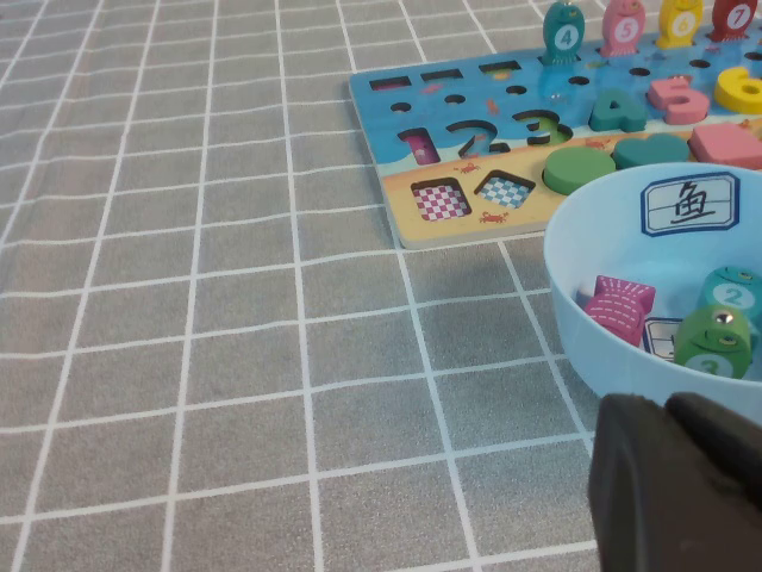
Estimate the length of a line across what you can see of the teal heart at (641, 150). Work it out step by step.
Real span ~ 3.7 cm
Opposite edges: (613, 154), (687, 145)
Apparent span = sqrt((687 - 613)**2 + (154 - 145)**2) = 75 px
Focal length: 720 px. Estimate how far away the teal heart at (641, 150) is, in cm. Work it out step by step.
Depth = focal length * real span / apparent span = 720 * 3.7 / 75 = 35.5 cm
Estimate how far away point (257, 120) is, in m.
0.434
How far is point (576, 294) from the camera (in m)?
0.299
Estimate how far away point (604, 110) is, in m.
0.398
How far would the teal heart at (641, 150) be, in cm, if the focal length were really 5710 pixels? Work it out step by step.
Depth = focal length * real span / apparent span = 5710 * 3.7 / 75 = 281.7 cm
